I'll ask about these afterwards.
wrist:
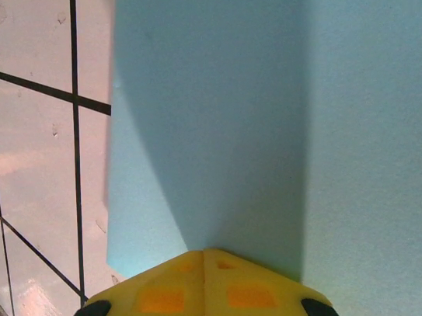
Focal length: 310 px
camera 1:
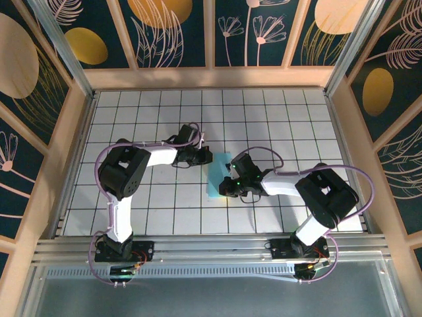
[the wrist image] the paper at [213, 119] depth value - 3.3 in
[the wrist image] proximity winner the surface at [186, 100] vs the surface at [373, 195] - The surface at [373, 195]
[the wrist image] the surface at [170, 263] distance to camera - 3.2 in
